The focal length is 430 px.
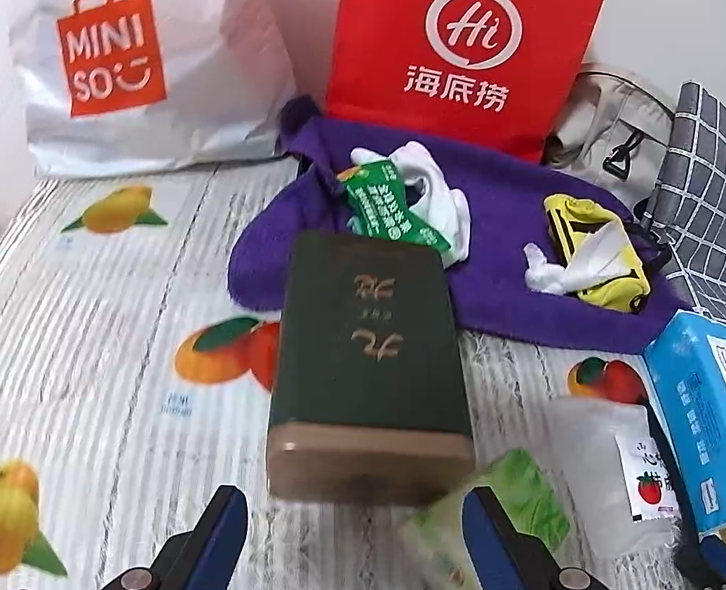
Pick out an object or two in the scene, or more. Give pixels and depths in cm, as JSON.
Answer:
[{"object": "dark green box", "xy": [368, 367], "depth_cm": 16.6}, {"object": "small green tissue pack", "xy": [528, 496], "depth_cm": 17.7}, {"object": "fruit-print tablecloth", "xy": [81, 346], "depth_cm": 21.6}]

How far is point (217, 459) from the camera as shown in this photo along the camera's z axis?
18.9cm

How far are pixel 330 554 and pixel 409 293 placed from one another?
0.125 m

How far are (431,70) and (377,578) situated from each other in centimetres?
38.6

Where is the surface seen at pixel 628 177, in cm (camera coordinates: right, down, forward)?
(29.5, -14.8, 41.1)

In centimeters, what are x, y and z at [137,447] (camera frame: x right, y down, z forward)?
(-11.2, 7.1, 18.3)

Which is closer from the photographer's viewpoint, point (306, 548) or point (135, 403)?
point (306, 548)

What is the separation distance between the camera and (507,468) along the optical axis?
18.4 centimetres

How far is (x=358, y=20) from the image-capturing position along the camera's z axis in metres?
0.319

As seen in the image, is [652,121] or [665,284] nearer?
[665,284]

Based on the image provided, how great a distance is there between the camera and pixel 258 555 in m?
0.160

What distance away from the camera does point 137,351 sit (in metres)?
0.221

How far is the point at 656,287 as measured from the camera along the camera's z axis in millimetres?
327

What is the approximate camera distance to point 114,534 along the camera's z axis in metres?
0.151

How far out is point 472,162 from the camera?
0.403 meters

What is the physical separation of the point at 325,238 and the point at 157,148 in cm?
20.1

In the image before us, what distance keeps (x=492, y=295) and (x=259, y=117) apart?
240 mm

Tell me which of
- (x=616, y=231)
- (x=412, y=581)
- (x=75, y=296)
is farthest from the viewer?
(x=616, y=231)
